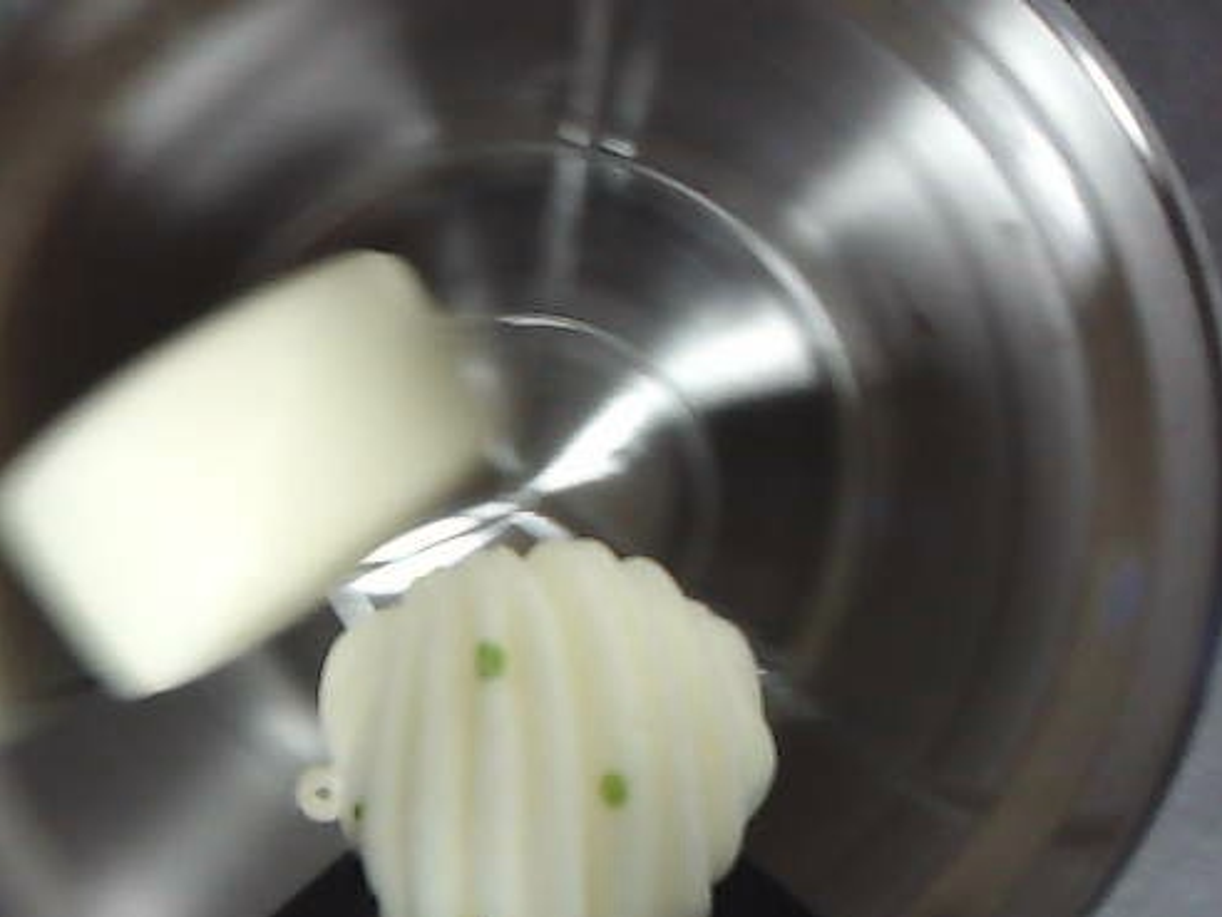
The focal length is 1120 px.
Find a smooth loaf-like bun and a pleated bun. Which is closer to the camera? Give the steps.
Smooth loaf-like bun: at (229, 475), depth ~ 13.7 cm
Pleated bun: at (552, 848), depth ~ 10.1 cm
Comparison: 10.1 < 13.7
Answer: pleated bun
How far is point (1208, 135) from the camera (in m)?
0.245
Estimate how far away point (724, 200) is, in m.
0.209
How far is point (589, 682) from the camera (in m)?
0.103
